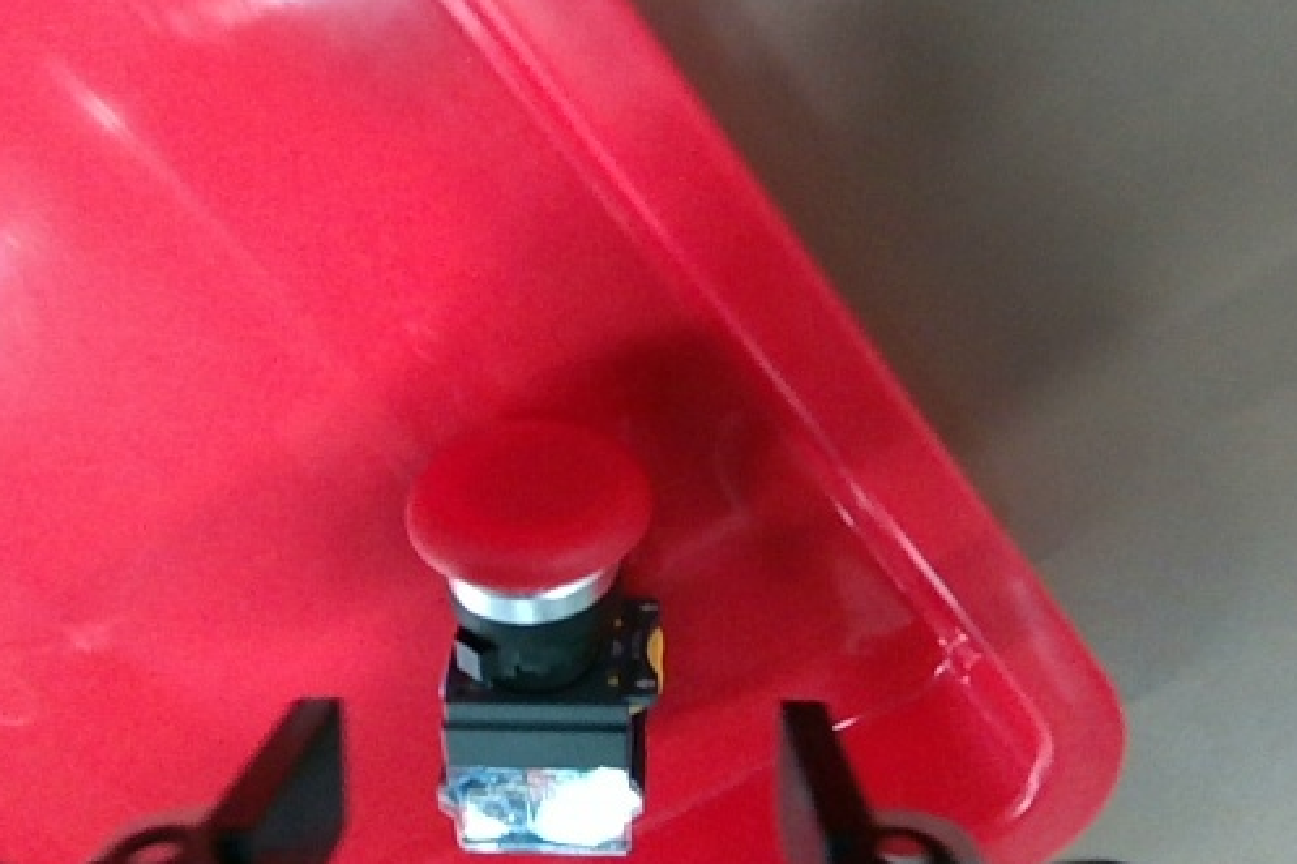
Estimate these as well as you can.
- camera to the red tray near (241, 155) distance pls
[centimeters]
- about 15.8cm
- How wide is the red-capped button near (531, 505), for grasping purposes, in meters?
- about 0.039m
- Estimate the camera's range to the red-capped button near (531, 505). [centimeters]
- about 15.9cm
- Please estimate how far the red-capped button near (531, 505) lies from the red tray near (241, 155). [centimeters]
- about 7.1cm
